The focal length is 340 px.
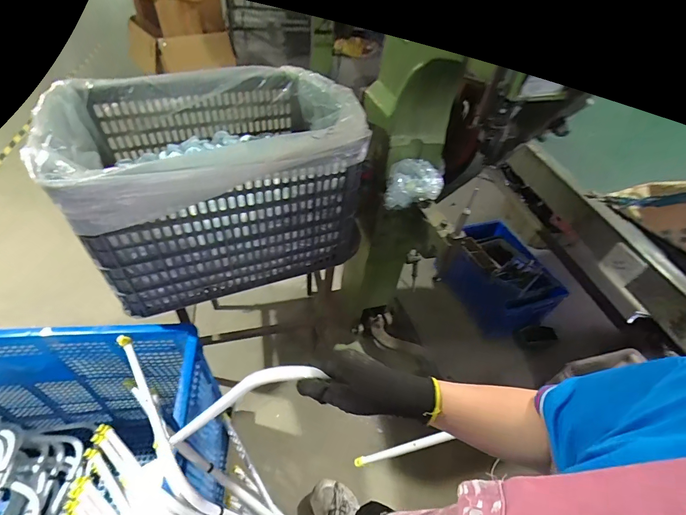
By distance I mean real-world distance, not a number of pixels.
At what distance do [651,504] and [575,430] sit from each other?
14.8 centimetres

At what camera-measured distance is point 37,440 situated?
1073 mm

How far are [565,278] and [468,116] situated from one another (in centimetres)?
124.4

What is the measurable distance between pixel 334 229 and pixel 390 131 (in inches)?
11.84

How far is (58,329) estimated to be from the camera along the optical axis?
2.605 ft

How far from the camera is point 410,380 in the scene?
0.401 m

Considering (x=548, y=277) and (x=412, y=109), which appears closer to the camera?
(x=412, y=109)

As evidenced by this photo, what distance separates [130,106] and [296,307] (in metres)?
1.194

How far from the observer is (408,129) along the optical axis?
87.6 cm

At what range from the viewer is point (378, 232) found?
106.8cm

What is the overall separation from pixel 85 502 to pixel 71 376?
371 millimetres

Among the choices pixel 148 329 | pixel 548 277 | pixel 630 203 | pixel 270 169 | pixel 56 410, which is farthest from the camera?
pixel 548 277

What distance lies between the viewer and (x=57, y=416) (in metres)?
1.115

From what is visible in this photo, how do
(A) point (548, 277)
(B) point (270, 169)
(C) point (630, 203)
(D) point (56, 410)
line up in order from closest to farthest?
(B) point (270, 169)
(C) point (630, 203)
(D) point (56, 410)
(A) point (548, 277)

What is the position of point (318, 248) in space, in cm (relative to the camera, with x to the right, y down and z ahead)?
(-6.7, -2.5, 93.5)

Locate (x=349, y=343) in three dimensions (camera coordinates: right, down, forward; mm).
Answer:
(32, 398, 1581)

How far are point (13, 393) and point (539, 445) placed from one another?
4.438 feet

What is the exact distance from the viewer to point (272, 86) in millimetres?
965

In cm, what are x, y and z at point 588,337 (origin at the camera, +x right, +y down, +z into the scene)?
(131.4, 42.6, 182.2)

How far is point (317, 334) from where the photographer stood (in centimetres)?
162.5

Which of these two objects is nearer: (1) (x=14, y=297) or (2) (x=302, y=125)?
(2) (x=302, y=125)

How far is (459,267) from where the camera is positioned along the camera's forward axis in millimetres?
1610

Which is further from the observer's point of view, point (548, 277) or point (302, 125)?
point (548, 277)
